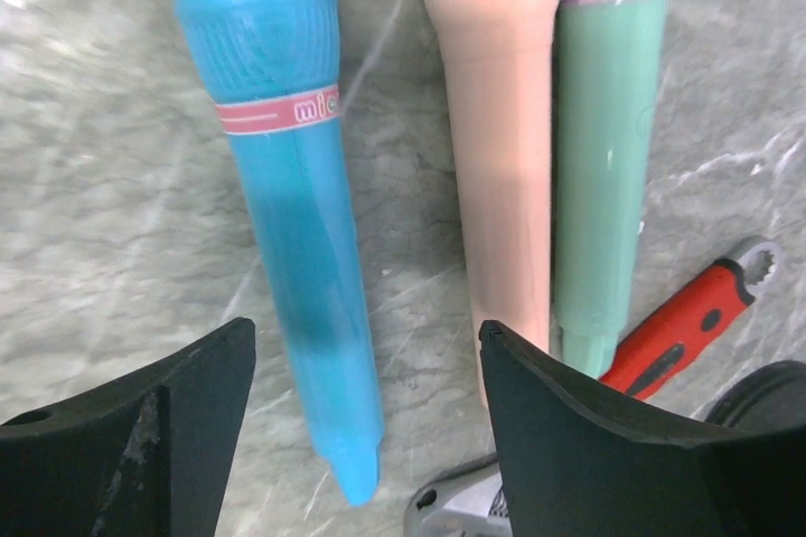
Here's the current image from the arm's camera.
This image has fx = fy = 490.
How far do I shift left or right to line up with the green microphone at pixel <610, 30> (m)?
right by 0.080
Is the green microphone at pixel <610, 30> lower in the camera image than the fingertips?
no
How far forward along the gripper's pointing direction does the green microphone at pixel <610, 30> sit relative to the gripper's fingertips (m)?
0.080
